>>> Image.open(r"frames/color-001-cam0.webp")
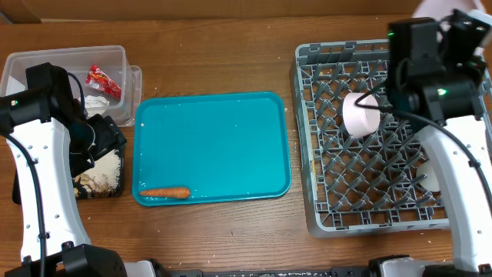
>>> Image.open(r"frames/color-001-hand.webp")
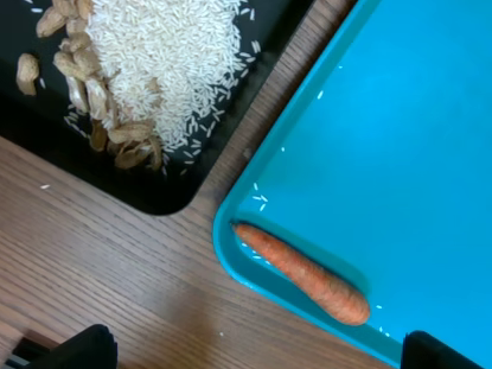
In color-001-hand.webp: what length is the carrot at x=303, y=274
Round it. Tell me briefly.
About 12 centimeters, I think.
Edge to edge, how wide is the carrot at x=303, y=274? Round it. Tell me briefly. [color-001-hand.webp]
Around 2 centimeters across.
